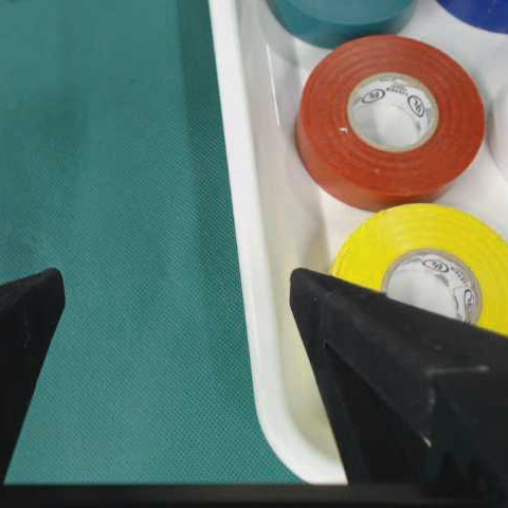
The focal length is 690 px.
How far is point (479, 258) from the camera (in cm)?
25.3
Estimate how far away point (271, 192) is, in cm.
28.2
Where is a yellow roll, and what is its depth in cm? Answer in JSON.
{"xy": [407, 242], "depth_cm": 25.7}
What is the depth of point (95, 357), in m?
0.27
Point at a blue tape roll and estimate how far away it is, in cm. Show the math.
Position in the image: (327, 23)
Opposite edges: (282, 23), (404, 23)
Size in the image = 404 − 282 = 122 px
Physical size ≈ 5.3 cm
Depth = focal length × physical size / size in the image = 690 × 5.3 / 122 = 30.0 cm
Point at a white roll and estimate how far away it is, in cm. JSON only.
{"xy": [506, 111], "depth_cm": 27.8}
